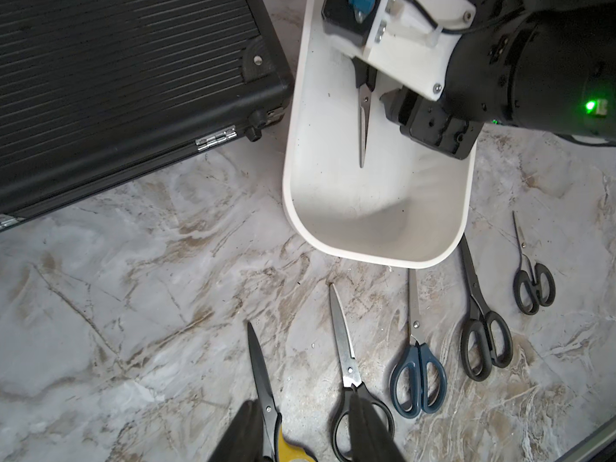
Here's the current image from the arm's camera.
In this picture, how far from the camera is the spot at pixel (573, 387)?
365 millimeters.
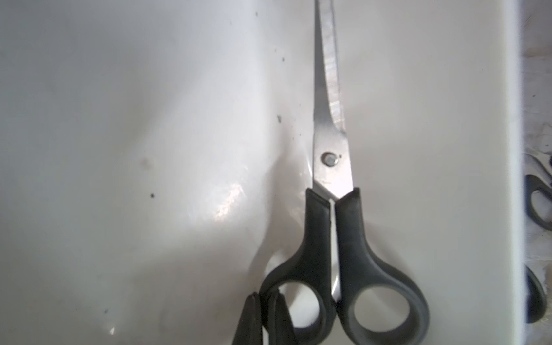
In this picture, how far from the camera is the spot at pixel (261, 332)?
70 millimeters.
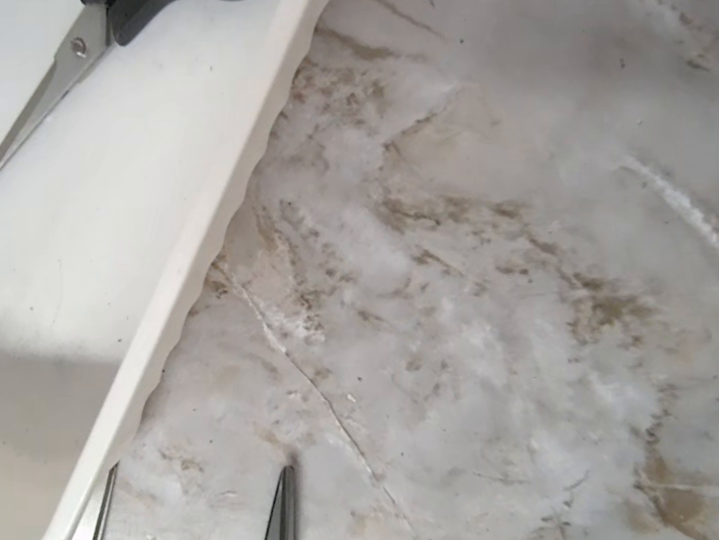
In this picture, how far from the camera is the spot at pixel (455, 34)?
205 millimeters.
